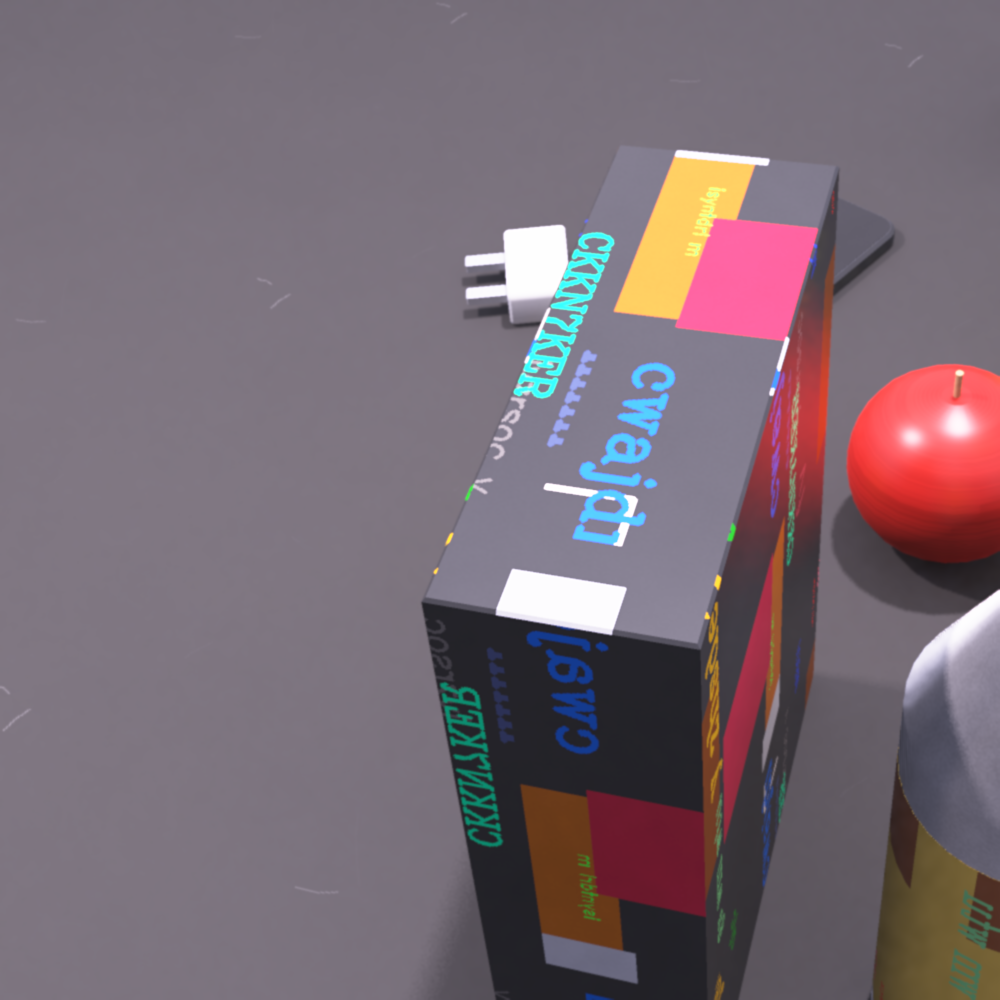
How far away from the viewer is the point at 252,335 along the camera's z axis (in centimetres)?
76.5

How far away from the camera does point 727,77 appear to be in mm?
870

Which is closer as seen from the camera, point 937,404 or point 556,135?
point 937,404

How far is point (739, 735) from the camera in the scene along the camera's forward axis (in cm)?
43.6

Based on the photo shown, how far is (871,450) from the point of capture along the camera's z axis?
2.011 ft

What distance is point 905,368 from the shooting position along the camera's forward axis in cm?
71.3

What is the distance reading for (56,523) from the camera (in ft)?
2.283

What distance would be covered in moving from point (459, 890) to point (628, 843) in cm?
16.3

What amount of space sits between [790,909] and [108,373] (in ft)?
1.227

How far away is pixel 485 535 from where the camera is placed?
1.249ft

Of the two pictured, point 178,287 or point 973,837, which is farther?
point 178,287

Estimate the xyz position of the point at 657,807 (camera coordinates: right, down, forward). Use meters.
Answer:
(0.035, 0.068, 0.398)

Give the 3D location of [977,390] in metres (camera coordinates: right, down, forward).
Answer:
(0.162, -0.037, 0.608)

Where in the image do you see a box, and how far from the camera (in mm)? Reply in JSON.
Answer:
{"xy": [645, 584], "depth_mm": 367}

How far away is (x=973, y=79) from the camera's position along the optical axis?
849mm

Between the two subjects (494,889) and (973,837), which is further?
(494,889)

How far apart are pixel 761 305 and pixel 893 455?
0.196m

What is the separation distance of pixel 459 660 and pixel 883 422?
0.276m
